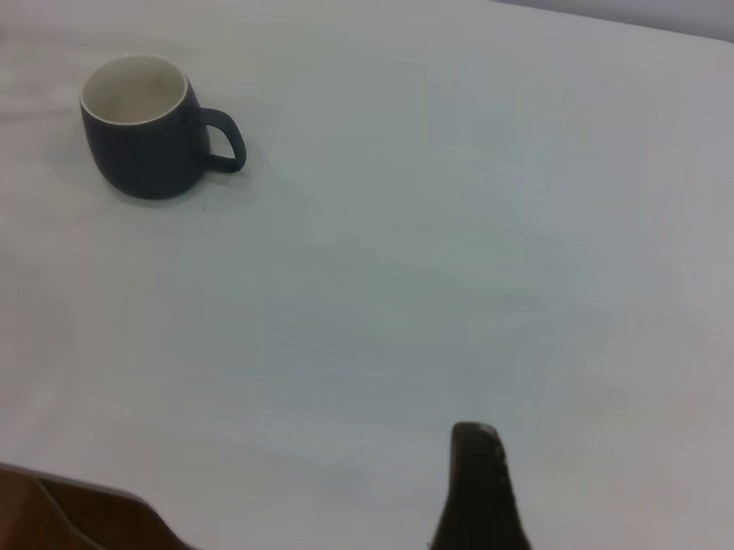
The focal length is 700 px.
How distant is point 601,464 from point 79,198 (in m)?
0.459

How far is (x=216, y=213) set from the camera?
1.921ft

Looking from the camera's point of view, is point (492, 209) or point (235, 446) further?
point (492, 209)

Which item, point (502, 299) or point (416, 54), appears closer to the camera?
point (502, 299)

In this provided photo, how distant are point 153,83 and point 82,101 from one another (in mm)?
56

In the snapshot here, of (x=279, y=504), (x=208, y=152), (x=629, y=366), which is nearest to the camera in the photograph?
(x=279, y=504)

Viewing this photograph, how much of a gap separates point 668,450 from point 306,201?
335 millimetres

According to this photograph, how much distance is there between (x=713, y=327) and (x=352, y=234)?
287mm

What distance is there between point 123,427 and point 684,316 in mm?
421

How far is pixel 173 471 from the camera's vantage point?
470mm

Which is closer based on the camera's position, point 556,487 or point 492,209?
point 556,487

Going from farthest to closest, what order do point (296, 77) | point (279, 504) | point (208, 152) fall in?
1. point (296, 77)
2. point (208, 152)
3. point (279, 504)

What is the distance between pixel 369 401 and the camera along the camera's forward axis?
0.498 metres

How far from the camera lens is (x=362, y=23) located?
715mm

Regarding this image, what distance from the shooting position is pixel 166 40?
2.290 feet

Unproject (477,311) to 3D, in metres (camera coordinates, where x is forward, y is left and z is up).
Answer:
(0.539, -0.090, -0.023)

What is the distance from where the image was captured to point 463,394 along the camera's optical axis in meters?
0.502

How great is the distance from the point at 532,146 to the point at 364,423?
304 mm

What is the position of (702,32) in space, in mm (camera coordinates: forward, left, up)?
(718, -349, 254)

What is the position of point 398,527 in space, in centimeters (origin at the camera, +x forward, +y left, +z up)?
(45.2, -2.4, -15.9)

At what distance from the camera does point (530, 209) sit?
59.2 centimetres

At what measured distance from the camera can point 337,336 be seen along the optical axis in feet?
1.723

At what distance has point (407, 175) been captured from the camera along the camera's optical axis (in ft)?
1.999
